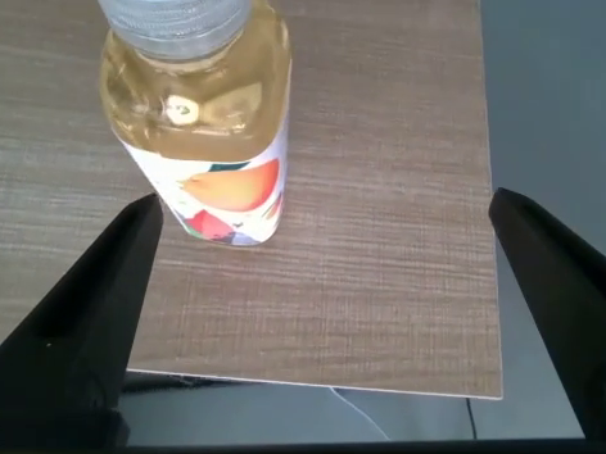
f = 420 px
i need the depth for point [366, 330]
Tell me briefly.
Roughly 23.9 cm.
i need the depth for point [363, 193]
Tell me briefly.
About 25.9 cm from the camera.
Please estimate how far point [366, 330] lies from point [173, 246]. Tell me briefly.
Somewhere around 12.2 cm.
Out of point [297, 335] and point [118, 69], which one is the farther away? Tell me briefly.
I'd go with point [297, 335].
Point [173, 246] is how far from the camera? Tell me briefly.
24.3 cm.
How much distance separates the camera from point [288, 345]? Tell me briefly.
It's 23.4 cm away.
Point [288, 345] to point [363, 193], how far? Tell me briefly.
It comes to 10.2 cm.
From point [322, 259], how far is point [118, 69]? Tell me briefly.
Somewhere around 15.9 cm.
